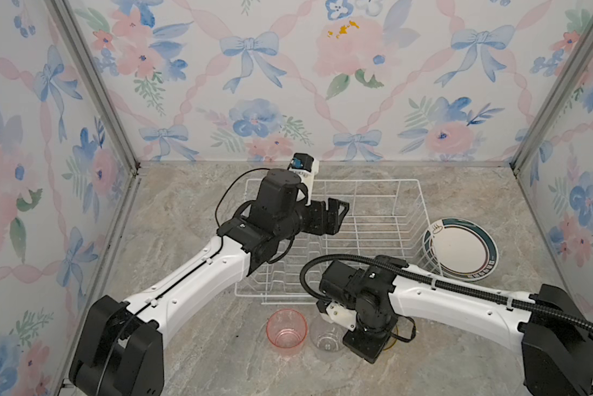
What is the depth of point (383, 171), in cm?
121.8
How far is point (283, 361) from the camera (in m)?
0.862
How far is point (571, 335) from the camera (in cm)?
47.5
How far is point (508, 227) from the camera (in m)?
1.086
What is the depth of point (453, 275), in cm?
94.8
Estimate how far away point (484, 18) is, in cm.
93.0
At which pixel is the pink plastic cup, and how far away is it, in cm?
(286, 328), 90.1 cm
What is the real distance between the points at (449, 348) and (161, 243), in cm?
74.3
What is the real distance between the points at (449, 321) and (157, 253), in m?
0.754
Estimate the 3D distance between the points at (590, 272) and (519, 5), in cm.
63.7
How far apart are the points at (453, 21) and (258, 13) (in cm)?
44.9
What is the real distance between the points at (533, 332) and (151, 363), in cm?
42.5
